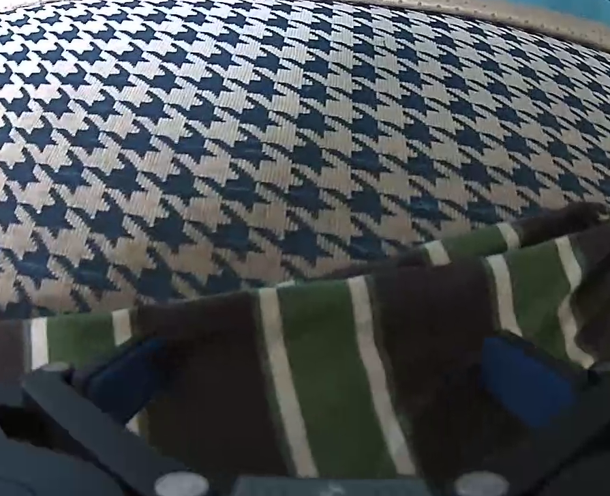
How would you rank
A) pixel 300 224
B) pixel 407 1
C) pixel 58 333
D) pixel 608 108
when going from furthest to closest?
pixel 407 1
pixel 608 108
pixel 300 224
pixel 58 333

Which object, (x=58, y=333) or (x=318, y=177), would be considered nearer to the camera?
(x=58, y=333)

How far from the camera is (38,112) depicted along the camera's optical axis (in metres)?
0.19

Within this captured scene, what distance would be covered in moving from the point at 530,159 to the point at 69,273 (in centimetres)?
18.2

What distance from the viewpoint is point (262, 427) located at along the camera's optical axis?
0.375ft

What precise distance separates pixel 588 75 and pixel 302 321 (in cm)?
23.6

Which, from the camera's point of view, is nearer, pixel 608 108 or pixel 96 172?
pixel 96 172

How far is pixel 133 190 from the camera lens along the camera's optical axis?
169mm

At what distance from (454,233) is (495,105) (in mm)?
86

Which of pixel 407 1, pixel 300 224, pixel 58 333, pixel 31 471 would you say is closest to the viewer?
pixel 31 471

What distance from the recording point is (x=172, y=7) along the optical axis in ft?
0.81

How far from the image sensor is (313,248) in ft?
0.53

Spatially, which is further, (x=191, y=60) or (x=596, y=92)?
(x=596, y=92)

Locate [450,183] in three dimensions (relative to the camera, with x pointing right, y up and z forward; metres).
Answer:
(0.055, 0.024, 0.185)

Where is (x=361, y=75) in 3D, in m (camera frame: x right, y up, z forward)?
(0.025, 0.078, 0.220)

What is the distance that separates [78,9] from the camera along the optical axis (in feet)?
0.80

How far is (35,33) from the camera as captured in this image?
0.23 meters

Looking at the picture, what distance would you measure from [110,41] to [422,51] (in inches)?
6.19

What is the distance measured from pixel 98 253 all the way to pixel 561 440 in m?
0.14

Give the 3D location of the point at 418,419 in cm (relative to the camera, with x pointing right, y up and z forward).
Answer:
(2.7, -4.2, 11.7)

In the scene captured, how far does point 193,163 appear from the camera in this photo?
179 millimetres

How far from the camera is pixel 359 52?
23.2 centimetres

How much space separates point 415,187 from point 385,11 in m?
0.14
